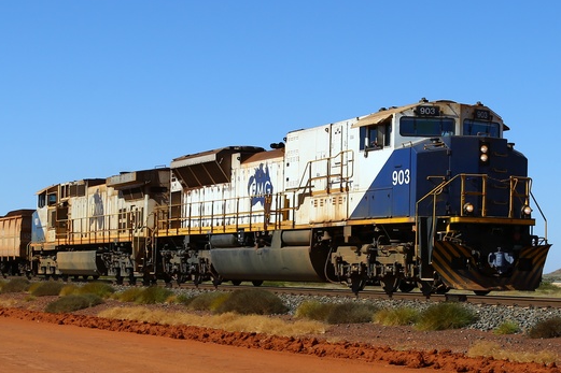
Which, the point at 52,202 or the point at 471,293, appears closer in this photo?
the point at 471,293

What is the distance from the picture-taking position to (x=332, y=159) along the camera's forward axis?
25596mm

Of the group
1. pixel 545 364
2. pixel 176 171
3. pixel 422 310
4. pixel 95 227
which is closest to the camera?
pixel 545 364

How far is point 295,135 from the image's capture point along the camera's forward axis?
27657 mm

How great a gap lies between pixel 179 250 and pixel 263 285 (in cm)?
421

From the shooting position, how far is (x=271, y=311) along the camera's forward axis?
2387 cm

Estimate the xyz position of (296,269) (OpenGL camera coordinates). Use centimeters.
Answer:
(43, -222, -2724)

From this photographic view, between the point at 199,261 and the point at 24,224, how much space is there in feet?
76.4

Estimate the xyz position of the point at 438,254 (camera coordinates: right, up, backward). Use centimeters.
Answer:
(340, -146, -2191)

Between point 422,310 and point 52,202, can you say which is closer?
point 422,310

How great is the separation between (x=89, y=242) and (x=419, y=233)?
2407cm

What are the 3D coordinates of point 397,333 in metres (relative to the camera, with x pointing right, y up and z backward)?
(2.19, -2.76, -19.01)

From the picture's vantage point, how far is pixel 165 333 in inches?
831

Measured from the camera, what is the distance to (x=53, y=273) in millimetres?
48300

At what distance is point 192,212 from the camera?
34.3m

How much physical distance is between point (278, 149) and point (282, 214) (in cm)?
239

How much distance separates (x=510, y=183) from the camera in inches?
883

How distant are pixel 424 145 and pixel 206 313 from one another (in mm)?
6639

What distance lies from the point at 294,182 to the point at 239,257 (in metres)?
3.81

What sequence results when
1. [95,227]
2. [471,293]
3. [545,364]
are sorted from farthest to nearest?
[95,227] → [471,293] → [545,364]

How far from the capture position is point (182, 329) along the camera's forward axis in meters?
21.6

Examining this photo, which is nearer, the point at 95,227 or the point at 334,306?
the point at 334,306

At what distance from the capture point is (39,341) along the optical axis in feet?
62.8
